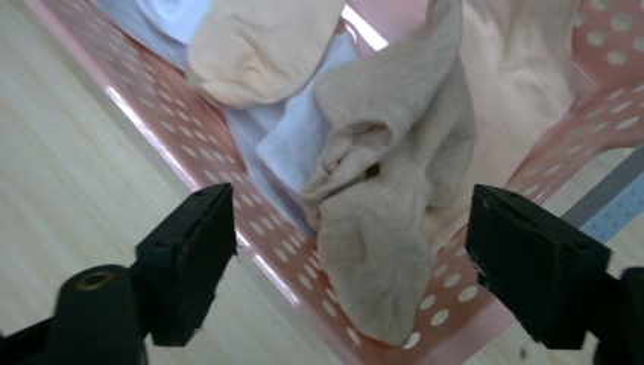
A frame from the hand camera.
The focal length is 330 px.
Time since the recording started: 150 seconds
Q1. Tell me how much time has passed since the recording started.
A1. 150 seconds

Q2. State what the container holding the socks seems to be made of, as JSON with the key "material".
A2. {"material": "plastic"}

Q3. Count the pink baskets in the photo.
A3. One

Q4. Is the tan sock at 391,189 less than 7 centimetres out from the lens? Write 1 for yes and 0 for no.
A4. 0

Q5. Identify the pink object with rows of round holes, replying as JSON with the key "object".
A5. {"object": "basket"}

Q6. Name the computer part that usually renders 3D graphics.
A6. The GPU (graphics card)

